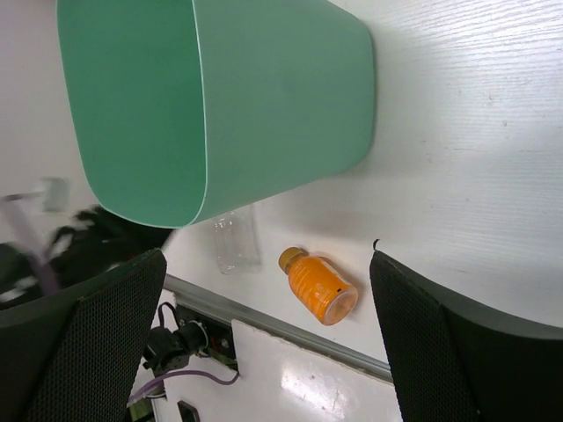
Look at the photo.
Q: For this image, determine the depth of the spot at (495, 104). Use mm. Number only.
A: 324
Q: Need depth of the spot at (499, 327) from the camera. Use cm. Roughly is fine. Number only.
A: 7
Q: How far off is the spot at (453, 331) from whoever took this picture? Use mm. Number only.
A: 77
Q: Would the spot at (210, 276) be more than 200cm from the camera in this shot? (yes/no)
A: No.
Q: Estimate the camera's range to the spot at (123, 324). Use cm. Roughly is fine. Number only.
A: 11
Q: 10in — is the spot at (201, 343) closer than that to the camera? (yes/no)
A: No.
